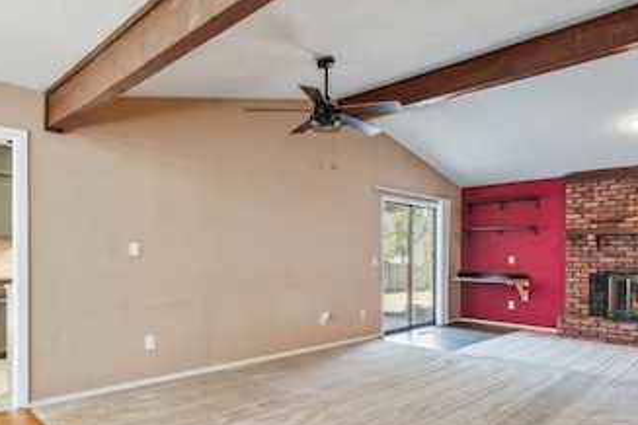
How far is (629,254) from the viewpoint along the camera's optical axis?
19.9 feet

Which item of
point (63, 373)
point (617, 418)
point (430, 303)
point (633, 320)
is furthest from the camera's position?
point (430, 303)

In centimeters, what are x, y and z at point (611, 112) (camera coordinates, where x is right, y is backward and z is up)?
(324, -509, 107)

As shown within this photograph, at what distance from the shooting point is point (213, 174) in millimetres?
4971

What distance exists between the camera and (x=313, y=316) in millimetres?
5691

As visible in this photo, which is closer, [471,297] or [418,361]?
[418,361]

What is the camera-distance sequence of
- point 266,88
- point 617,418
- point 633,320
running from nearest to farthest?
point 617,418, point 266,88, point 633,320

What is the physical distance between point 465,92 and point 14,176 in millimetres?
3833

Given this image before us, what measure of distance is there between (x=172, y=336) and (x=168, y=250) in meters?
0.81

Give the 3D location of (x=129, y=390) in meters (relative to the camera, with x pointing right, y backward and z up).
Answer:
(-1.60, -4.07, -1.57)

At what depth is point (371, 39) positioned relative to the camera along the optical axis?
3.66 metres

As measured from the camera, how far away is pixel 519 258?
7.38 meters

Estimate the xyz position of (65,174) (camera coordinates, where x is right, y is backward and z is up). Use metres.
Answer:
(-2.01, -4.10, 0.26)

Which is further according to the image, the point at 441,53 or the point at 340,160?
the point at 340,160

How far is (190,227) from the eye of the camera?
15.6ft

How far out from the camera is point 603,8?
3371mm

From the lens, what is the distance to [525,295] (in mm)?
7210

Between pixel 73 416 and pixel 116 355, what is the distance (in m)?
0.73

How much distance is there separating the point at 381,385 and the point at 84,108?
3144 mm

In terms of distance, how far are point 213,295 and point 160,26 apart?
111 inches

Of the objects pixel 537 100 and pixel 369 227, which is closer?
pixel 537 100

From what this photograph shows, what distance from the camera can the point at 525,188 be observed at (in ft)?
24.4

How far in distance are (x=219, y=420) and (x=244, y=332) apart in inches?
69.1
